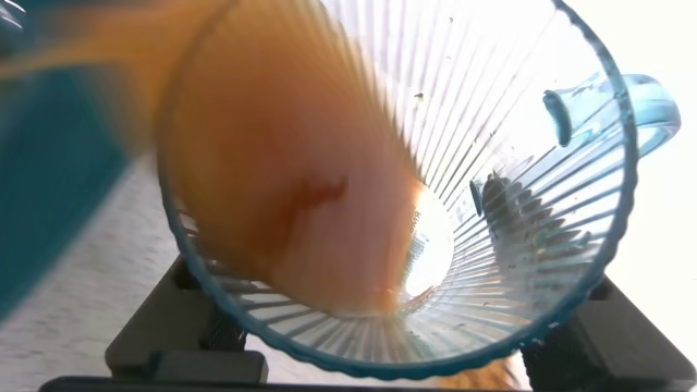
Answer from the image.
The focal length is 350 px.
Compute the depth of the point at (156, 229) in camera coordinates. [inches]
10.0
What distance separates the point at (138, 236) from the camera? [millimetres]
246
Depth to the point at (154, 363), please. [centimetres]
6.4
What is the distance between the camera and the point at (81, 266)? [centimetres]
21.8
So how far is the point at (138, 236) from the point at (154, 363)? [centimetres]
21.3
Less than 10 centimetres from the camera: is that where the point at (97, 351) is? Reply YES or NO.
NO
